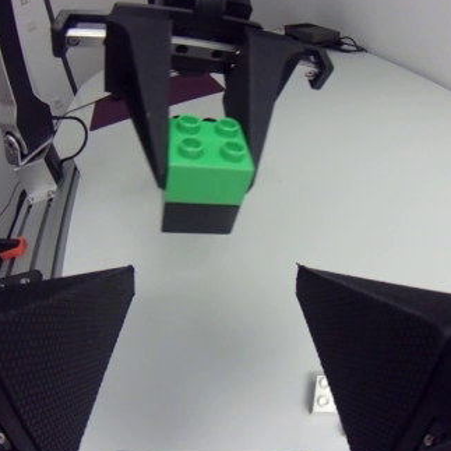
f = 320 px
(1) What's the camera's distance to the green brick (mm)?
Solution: It's about 115 millimetres away.
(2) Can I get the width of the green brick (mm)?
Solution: I'd say 31 millimetres.
